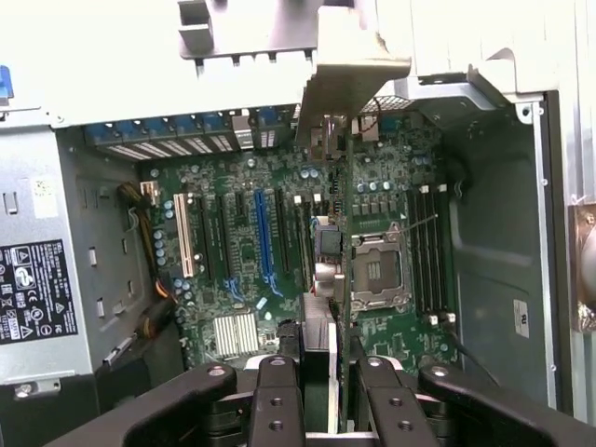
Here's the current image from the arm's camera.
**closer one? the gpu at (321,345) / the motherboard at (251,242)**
That would be the gpu.

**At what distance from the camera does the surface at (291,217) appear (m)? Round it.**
The depth is 0.39 meters.

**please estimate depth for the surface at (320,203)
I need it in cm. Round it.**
It's 39 centimeters away.

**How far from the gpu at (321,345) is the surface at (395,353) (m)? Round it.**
I'd say 0.32 meters.

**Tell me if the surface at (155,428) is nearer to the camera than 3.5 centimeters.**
no

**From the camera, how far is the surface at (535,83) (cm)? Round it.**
The camera is 25 centimeters from the surface at (535,83).

